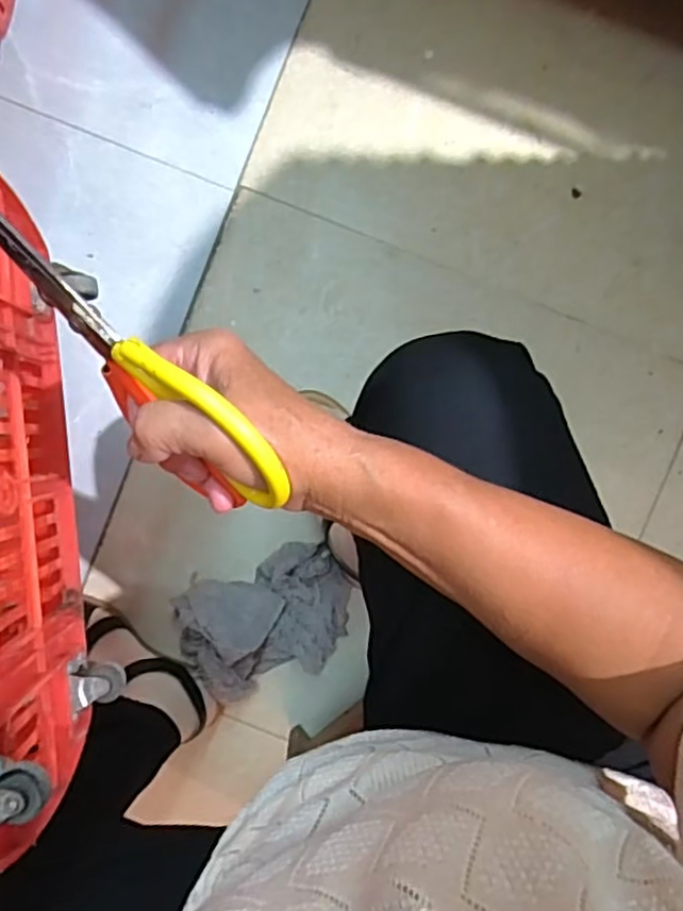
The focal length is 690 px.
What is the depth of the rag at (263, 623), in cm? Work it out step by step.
Opposite edges: (181, 655), (353, 586)
Actual size ~ 21.4 cm
Size in the image = sqrt((353 - 181)**2 + (655 - 586)**2) = 185 px
Distance = focal length * actual size / size in the image = 690 * 21.4 / 185 = 79.8 cm
